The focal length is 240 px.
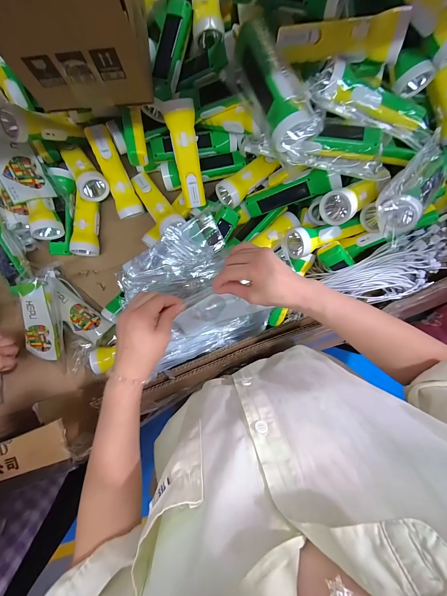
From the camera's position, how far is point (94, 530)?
0.846 ft

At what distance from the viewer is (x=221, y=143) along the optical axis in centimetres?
47.2

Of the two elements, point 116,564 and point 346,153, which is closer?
point 116,564

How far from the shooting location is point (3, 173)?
1.358 feet

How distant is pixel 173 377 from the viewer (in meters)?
0.418

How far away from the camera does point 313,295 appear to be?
0.315 metres

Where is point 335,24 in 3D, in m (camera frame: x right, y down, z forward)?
(0.150, -0.366, 0.325)

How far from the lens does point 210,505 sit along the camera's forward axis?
18.2 centimetres

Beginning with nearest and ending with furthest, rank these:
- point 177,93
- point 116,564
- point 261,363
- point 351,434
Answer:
point 351,434
point 116,564
point 261,363
point 177,93

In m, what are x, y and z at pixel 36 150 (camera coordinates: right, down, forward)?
(-0.342, -0.270, 0.444)

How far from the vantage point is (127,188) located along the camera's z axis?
47.8 cm

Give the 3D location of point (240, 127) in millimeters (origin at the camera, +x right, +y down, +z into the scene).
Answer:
(30, -296, 420)

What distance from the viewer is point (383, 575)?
119mm

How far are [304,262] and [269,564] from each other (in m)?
0.414

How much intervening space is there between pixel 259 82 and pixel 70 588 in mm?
603

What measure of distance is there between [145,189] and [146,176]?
1.60 inches

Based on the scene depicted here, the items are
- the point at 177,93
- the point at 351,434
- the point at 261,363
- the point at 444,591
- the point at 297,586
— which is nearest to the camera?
the point at 444,591

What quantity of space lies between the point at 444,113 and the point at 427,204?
6.15 inches

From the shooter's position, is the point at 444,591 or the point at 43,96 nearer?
the point at 444,591

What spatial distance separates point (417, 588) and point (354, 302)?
255 mm

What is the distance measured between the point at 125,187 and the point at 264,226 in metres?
0.284

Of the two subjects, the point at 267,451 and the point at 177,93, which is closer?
the point at 267,451

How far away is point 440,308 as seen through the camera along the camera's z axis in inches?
22.26
